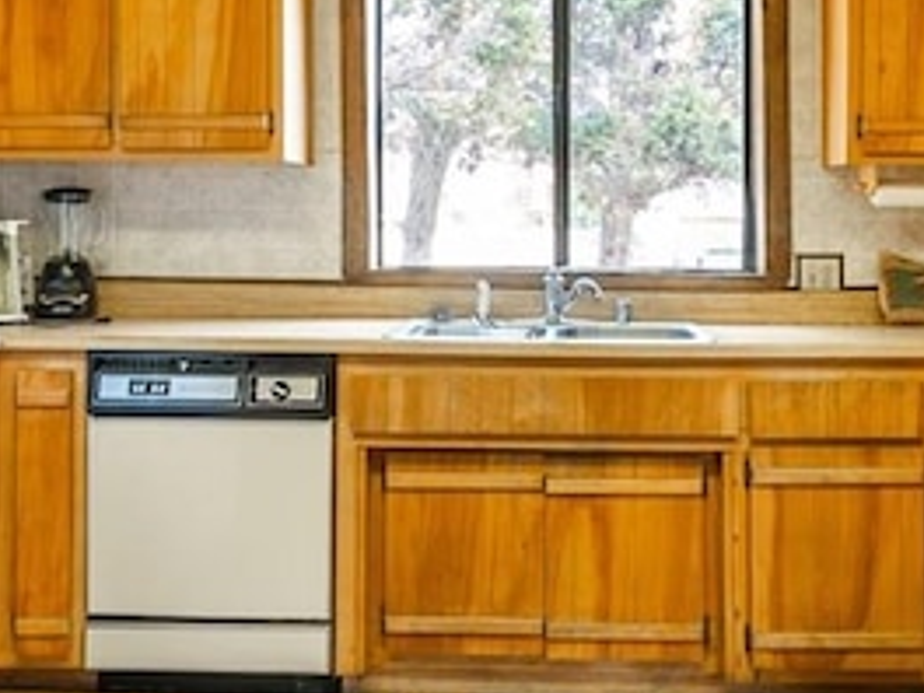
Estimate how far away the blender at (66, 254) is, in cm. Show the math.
Endpoints: (65, 184), (65, 320)
Physical span: about 38.8 cm
Span in the image = 320 - 184 = 136 px
Focal length: about 1240 px
Distance = focal length * physical span / span in the image = 1240 * 38.8 / 136 = 353.8 cm
